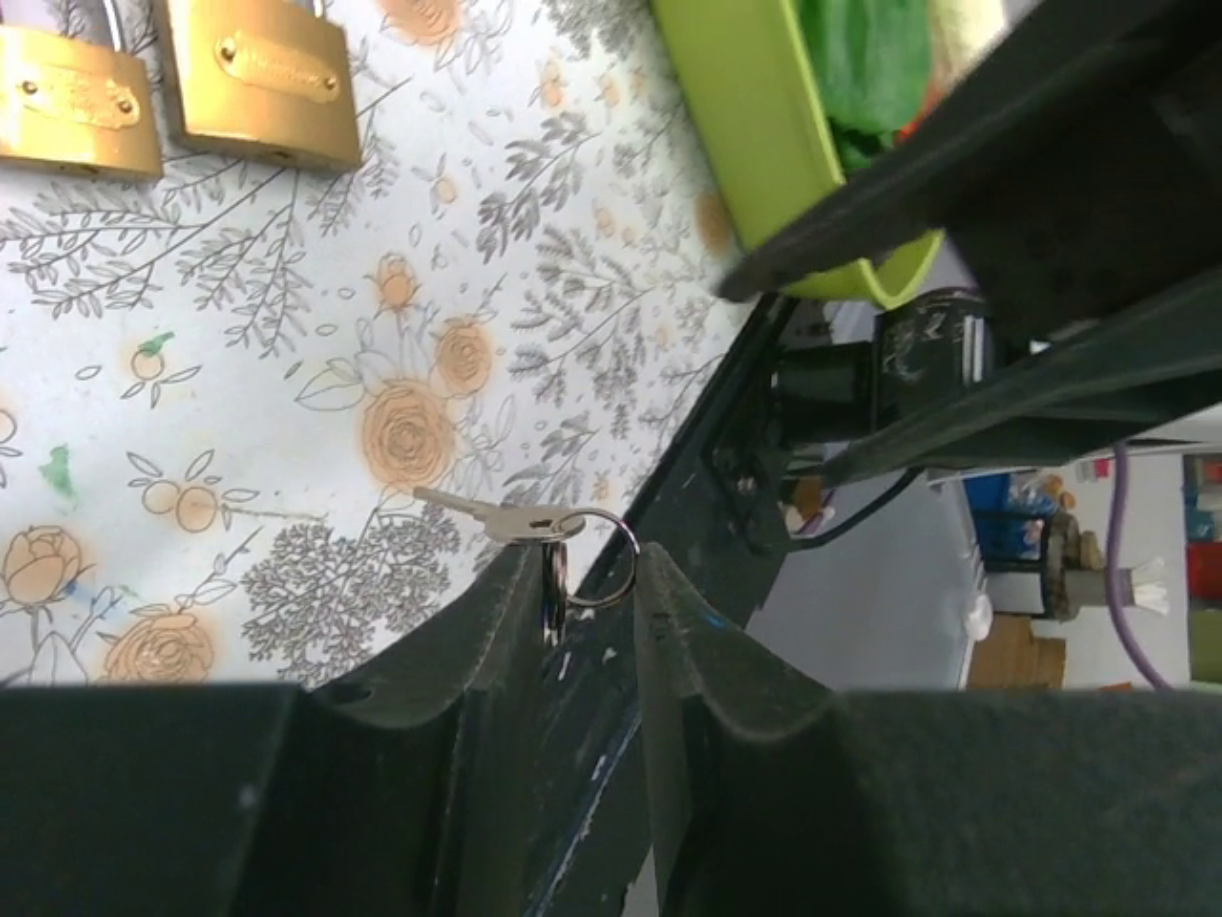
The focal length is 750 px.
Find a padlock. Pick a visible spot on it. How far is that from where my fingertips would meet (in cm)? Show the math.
Where the fingertips would meet: at (589, 556), depth: about 14.9 cm
Padlock: at (256, 67), depth: about 21.4 cm
Ahead = object depth - fingertip depth = 21.4 - 14.9 = 6.5 cm
Right of the fingertips: about -9.7 cm
Down from the fingertips: about -13.3 cm
Total distance = sqrt(ahead^2 + right^2 + down^2) = sqrt(6.5^2 + (-9.7)^2 + (-13.3)^2) = 17.7 cm
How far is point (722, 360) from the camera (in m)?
0.45
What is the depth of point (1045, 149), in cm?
16.2
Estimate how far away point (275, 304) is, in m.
0.23
